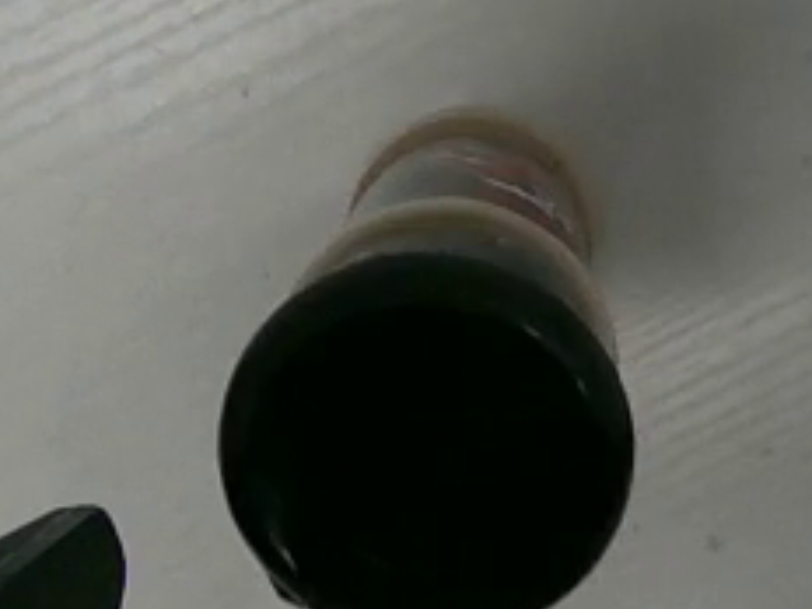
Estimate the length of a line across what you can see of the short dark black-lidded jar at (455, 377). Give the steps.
True size ~ 3.8 cm
Endpoints: (223, 428), (610, 344)
Size in pixels = sqrt((610 - 223)**2 + (428 - 344)**2) = 396 px
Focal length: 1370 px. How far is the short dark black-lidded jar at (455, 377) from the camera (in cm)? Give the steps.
Depth = focal length * true size / size in pixels = 1370 * 3.8 / 396 = 13.1 cm
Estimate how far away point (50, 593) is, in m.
0.132
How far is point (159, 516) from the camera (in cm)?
24.7
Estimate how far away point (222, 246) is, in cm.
23.0
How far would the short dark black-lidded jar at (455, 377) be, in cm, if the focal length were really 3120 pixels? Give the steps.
Depth = focal length * true size / size in pixels = 3120 * 3.8 / 396 = 29.9 cm
